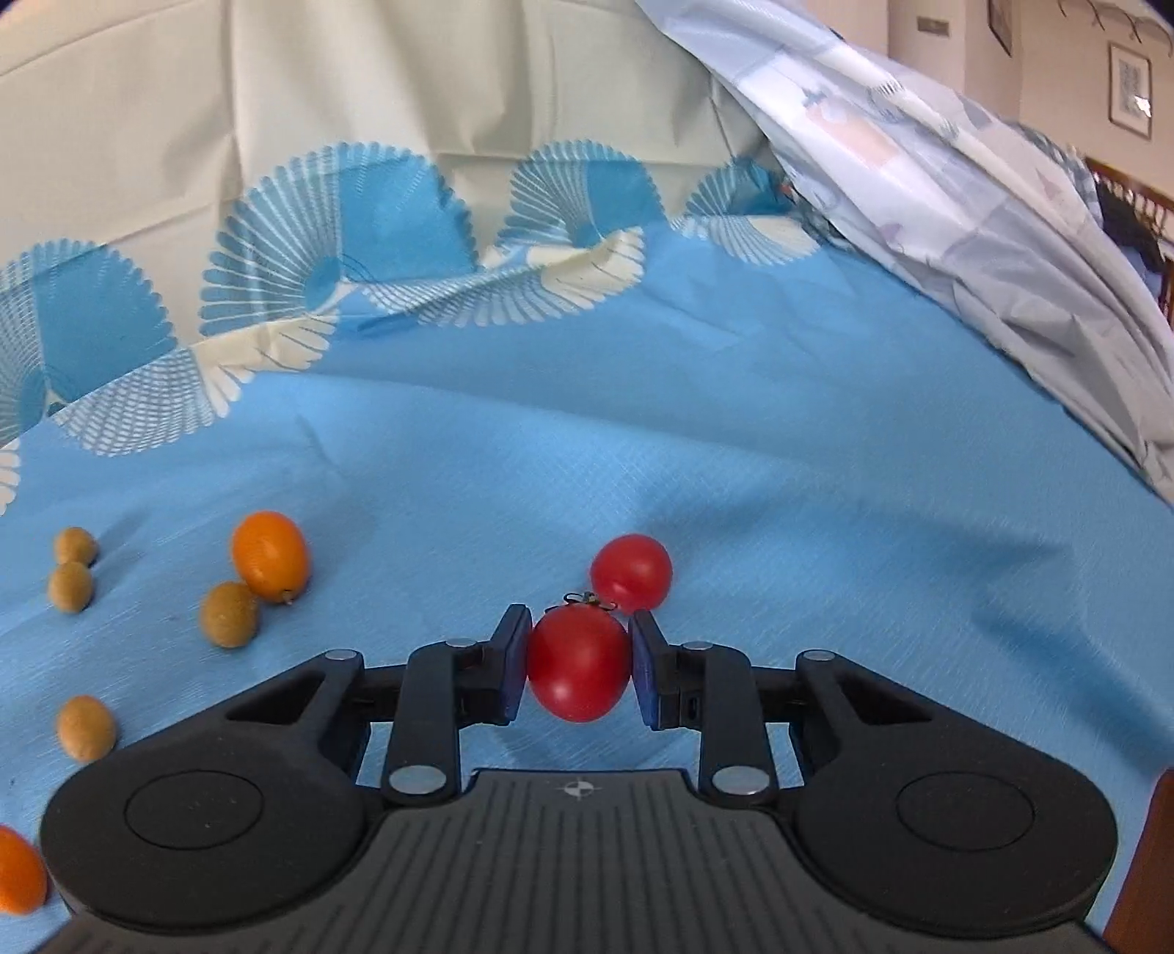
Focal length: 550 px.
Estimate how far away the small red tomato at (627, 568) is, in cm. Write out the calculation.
Actual size ≈ 2.9 cm
Opposite edges: (600, 550), (666, 594)
Size in the image = √((666 − 600)² + (594 − 550)²) = 79 px
Depth = focal length × actual size ÷ size in the image = 550 × 2.9 ÷ 79 = 20.2 cm
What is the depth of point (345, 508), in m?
0.249
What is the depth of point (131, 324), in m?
0.328
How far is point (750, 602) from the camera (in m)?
0.204
